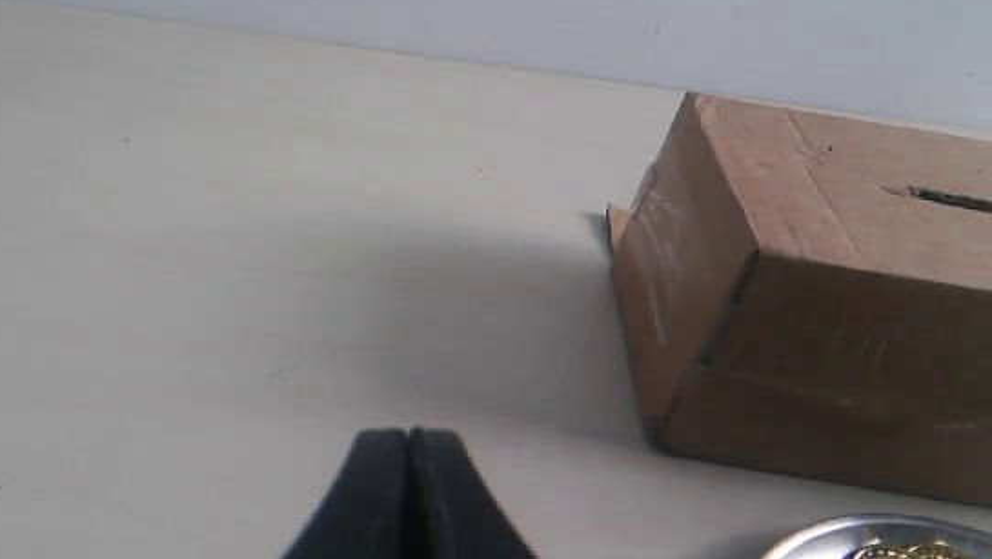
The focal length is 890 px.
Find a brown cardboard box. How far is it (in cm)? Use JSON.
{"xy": [803, 264], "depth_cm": 31.2}
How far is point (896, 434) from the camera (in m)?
0.36
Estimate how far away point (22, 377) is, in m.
0.36
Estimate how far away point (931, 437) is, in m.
0.36
